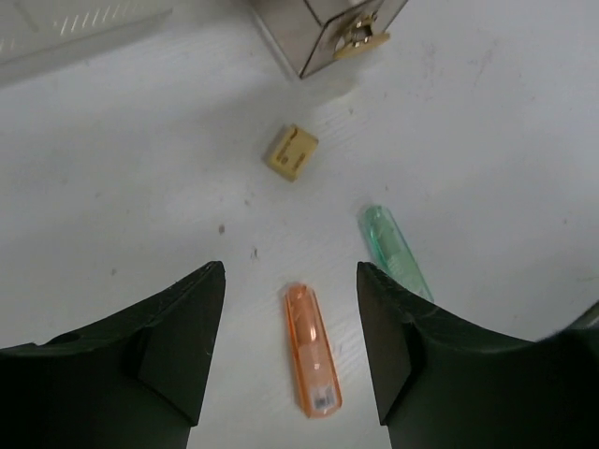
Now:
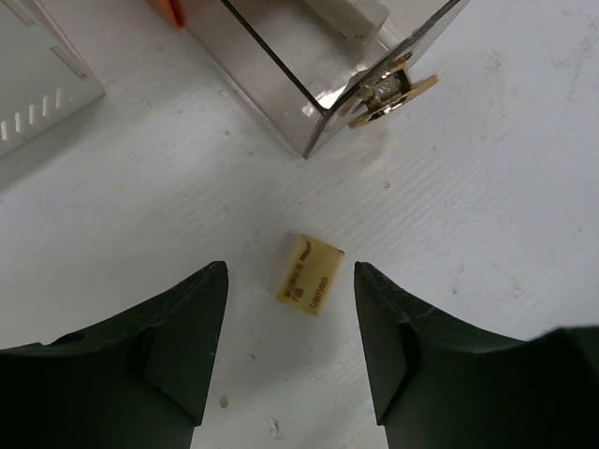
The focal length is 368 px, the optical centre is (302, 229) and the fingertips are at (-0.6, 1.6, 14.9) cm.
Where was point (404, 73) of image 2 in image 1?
[370, 28]
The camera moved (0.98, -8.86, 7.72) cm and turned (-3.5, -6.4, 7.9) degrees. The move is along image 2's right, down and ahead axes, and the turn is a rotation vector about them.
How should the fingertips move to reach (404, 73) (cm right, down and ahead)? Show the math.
Match in image 1: (370, 28)
Lens distortion: small
Without the rotation = (370, 28) rotated by (3.5, 6.4, -7.9) degrees = (385, -18)
Parallax in y = -18 − 73 = -91 px
Pixels from centre = -18 − 229 = -247 px
Depth = (focal length × move down − pixels from centre × move ahead) ÷ parallax = (368 × (-8.86) − (-247) × 7.72) ÷ (-91) = (-3260.48 − (-1906.84)) ÷ (-91) = -1353.64 ÷ (-91) = 14.9 cm
Right of the camera ≈ 4.2 cm
Down from the camera ≈ -6.4 cm
Offset = (right, down, depth) − fingertips = (4.2, -6.4, 14.9) − (-0.6, 1.6, 14.9) = (4.8, -8.0, 0.0) cm
Is that point where the fingertips would close? no
